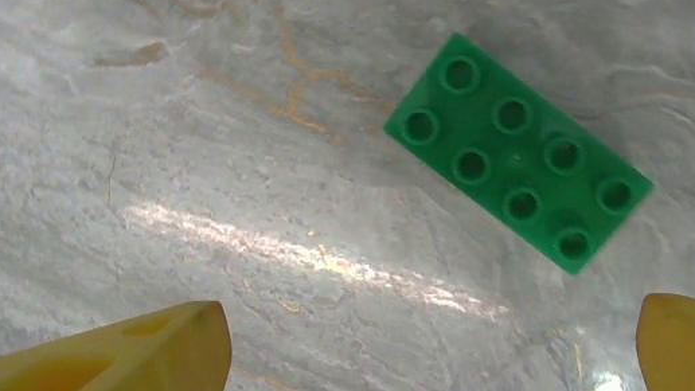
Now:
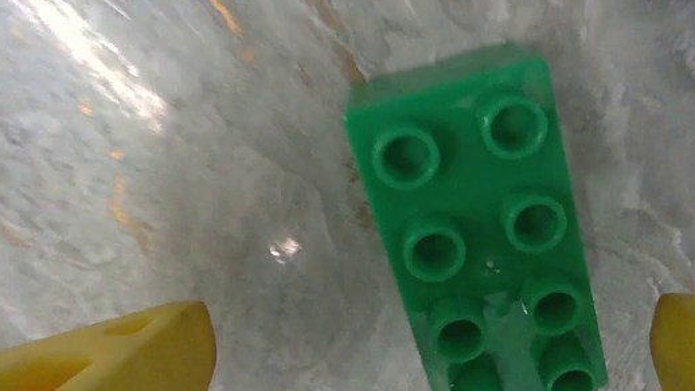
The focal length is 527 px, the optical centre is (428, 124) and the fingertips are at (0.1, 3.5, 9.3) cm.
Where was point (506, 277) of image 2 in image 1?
[529, 158]
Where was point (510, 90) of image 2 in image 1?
[447, 59]
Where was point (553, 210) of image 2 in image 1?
[516, 101]
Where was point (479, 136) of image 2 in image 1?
[445, 90]
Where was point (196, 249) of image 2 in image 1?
[381, 261]
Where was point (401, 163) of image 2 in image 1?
[422, 131]
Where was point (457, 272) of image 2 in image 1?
[492, 169]
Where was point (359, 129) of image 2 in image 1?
[393, 129]
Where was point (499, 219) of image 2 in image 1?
[494, 126]
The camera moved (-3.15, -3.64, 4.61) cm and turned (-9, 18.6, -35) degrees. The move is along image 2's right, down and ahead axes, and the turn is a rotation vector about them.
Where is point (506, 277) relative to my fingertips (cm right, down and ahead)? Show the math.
In image 1: (529, 158)
Lens distortion: small
Without the rotation = (529, 158) rotated by (9, -18.6, 35) degrees = (354, 80)
Shift in y = 80 - 277 = -197 px
Pixels from centre = 80 - 124 = -44 px
Depth = (focal length × move down - pixels from centre × move ahead) / shift = (527 × (-3.64) - (-44) × 4.61) / (-197) = (-1918.28 - (-202.84)) / (-197) = -1715.44 / (-197) = 8.7 cm
Right of the camera = (x - centre x) × depth / focal length = (506 - 428) × 8.7 / 527 = 1.3 cm
Down from the camera = (y - centre y) × depth / focal length = (277 - 124) × 8.7 / 527 = 2.5 cm
Offset = (right, down, depth) - fingertips = (1.3, 2.5, 8.7) - (0.1, 3.5, 9.3) = (1.2, -1.0, -0.6) cm
Would closing now pinch that exact spot? maybe
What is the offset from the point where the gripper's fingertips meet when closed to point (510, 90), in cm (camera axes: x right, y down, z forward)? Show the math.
In image 1: (447, 59)
Lens distortion: small
Without the rotation = (447, 59) rotated by (9, -18.6, 35) degrees = (343, -55)
Shift in x = 343 - 510 = -167 px
Pixels from centre = 343 - 428 = -85 px
Depth = (focal length × move right - pixels from centre × move ahead) / shift = (527 × (-3.15) - (-85) × 4.61) / (-167) = (-1660.05 - (-391.85)) / (-167) = -1268.2 / (-167) = 7.6 cm
Right of the camera = (x - centre x) × depth / focal length = (510 - 428) × 7.6 / 527 = 1.2 cm
Down from the camera = (y - centre y) × depth / focal length = (90 - 124) × 7.6 / 527 = -0.5 cm
Offset = (right, down, depth) - fingertips = (1.2, -0.5, 7.6) - (0.1, 3.5, 9.3) = (1.1, -4.0, -1.7) cm
Would closing now pinch that exact spot? no
